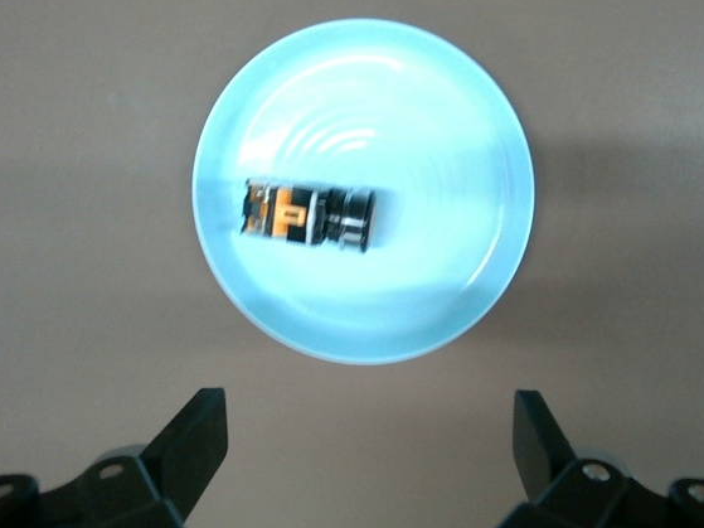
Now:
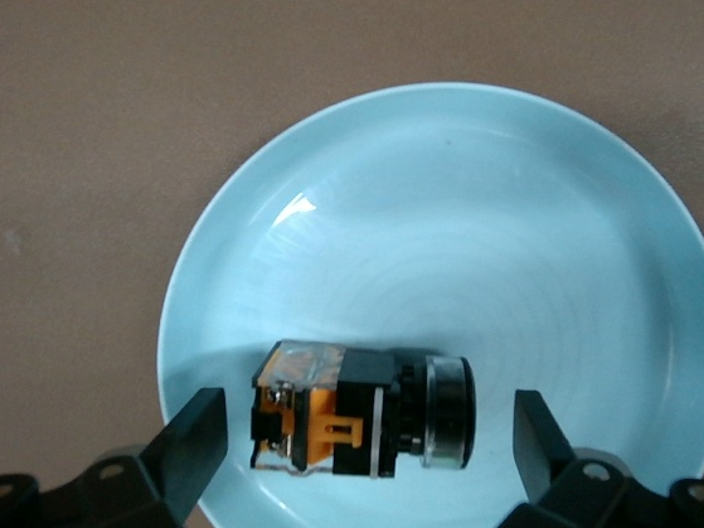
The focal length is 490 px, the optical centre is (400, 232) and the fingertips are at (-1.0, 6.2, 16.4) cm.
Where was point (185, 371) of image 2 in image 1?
[209, 185]
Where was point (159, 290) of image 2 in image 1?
[197, 135]
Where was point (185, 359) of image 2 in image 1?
[210, 178]
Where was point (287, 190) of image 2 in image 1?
[276, 82]
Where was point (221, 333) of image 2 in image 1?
[232, 167]
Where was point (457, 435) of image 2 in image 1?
[359, 227]
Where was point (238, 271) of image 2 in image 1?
[245, 130]
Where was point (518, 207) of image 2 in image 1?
[418, 103]
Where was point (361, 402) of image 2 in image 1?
[305, 198]
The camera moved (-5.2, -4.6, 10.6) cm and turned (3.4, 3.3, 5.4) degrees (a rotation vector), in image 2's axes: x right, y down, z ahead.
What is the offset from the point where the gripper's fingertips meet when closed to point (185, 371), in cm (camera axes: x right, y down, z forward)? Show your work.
Same point in image 1: (209, 185)
Lens distortion: small
Without the rotation = (209, 185) rotated by (-3.4, -3.3, -5.4) degrees = (174, 233)
Disparity in y = 233 - 371 = -138 px
Pixels from centre = 233 - 232 = 1 px
Depth = (focal length · move down - pixels from centre · move ahead) / disparity = (490 · (-4.6) - 1 · 10.6) / (-138) = (-2254 - 10.6) / (-138) = -2264.6 / (-138) = 16.4 cm
Right of the camera = (x - centre x) · depth / focal length = (185 - 400) · 16.4 / 490 = -7.2 cm
Down from the camera = (y - centre y) · depth / focal length = (371 - 232) · 16.4 / 490 = 4.7 cm
Offset = (right, down, depth) - fingertips = (-7.2, 4.7, 16.4) - (-1.0, 6.2, 16.4) = (-6.2, -1.5, 0.0) cm
Would closing now pinch that exact spot? no
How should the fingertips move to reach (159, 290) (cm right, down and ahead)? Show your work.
Same point in image 1: (197, 135)
Lens distortion: small
Without the rotation = (197, 135) rotated by (-3.4, -3.3, -5.4) degrees = (158, 184)
Disparity in y = 184 - 290 = -106 px
Pixels from centre = 184 - 232 = -48 px
Depth = (focal length · move down - pixels from centre · move ahead) / disparity = (490 · (-4.6) - (-48) · 10.6) / (-106) = (-2254 - (-508.8)) / (-106) = -1745.2 / (-106) = 16.5 cm
Right of the camera = (x - centre x) · depth / focal length = (159 - 400) · 16.5 / 490 = -8.1 cm
Down from the camera = (y - centre y) · depth / focal length = (290 - 232) · 16.5 / 490 = 2.0 cm
Offset = (right, down, depth) - fingertips = (-8.1, 2.0, 16.5) - (-1.0, 6.2, 16.4) = (-7.1, -4.2, 0.1) cm
Would closing now pinch that exact spot? no
